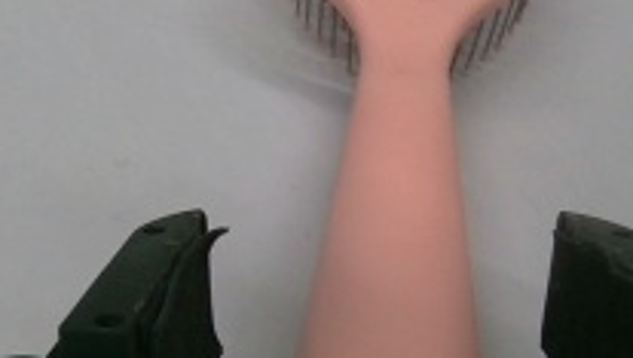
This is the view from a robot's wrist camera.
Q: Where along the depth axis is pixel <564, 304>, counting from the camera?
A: 93 mm
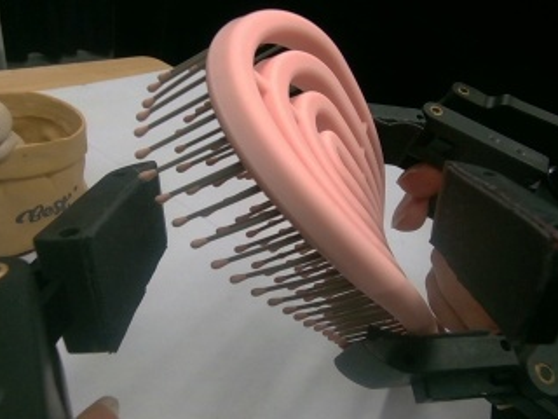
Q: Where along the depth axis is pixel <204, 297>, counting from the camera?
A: 254 mm
